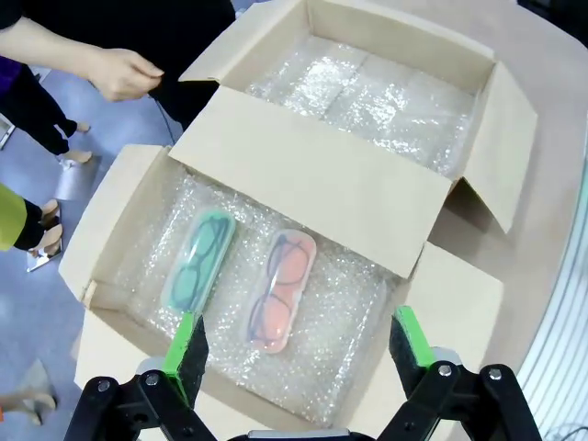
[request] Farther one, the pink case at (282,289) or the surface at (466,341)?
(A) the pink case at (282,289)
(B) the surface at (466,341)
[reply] (A) the pink case at (282,289)
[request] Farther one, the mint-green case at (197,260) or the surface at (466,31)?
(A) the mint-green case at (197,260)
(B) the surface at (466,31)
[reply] (B) the surface at (466,31)
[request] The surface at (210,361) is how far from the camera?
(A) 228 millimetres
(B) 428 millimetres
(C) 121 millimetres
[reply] (B) 428 millimetres
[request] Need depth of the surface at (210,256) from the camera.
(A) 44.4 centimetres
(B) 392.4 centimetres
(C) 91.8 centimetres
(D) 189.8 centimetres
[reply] (A) 44.4 centimetres
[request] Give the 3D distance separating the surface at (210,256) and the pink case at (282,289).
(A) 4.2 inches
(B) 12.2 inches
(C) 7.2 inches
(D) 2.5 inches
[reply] (A) 4.2 inches
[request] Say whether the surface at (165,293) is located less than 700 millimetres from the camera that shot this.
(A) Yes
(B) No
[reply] (A) Yes
